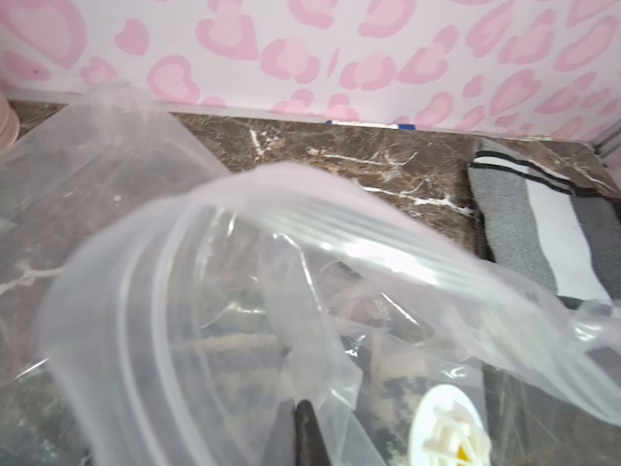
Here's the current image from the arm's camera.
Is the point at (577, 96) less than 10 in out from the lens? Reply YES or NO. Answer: NO.
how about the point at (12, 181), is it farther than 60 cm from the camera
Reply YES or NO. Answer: NO.
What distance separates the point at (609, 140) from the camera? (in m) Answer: 0.631 m.
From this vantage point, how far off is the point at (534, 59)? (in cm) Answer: 45.9 cm.
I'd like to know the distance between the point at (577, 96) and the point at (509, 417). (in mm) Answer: 509 mm.
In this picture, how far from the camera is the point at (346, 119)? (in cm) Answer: 47.2 cm.
